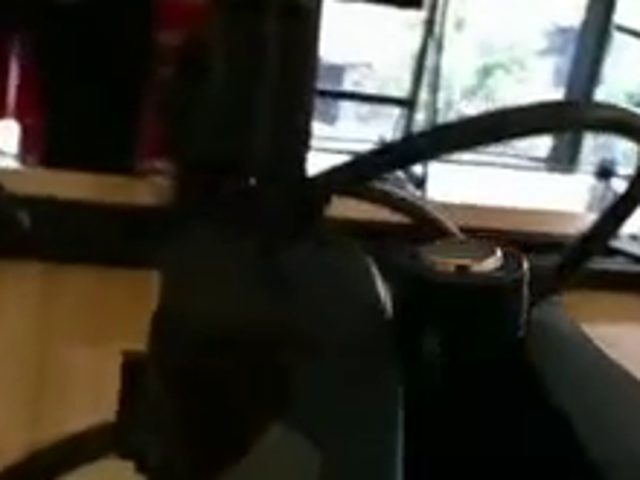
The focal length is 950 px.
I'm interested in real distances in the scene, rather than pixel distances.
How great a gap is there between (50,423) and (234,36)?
241 mm

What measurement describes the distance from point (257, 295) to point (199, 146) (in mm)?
112

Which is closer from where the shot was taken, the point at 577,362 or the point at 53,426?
the point at 577,362

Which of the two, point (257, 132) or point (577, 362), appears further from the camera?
point (257, 132)

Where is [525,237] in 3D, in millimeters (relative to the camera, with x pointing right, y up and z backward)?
(177, 3, -801)

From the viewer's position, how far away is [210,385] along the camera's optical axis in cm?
24.0

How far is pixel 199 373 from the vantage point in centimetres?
24.0

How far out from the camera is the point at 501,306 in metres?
0.095

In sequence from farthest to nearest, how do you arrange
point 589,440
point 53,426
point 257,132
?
point 53,426, point 257,132, point 589,440

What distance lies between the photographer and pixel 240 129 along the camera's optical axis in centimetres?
33.4

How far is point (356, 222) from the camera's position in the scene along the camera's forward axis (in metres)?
0.762

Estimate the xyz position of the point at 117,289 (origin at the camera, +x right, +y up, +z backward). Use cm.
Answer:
(-13.1, -3.1, -62.9)

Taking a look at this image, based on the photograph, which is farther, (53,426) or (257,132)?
(53,426)

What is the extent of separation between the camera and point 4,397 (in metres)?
0.499

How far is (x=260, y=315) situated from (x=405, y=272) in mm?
138

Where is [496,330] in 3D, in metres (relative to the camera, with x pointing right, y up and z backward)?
(0.018, -0.009, -0.096)

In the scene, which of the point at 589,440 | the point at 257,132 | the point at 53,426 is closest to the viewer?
the point at 589,440

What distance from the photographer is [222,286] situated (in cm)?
23.8

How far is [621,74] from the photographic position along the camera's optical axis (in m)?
3.542

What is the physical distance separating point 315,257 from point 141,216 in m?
0.464

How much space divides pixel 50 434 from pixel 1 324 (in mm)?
117

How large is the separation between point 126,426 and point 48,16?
0.703 metres

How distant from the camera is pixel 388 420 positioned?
0.076m
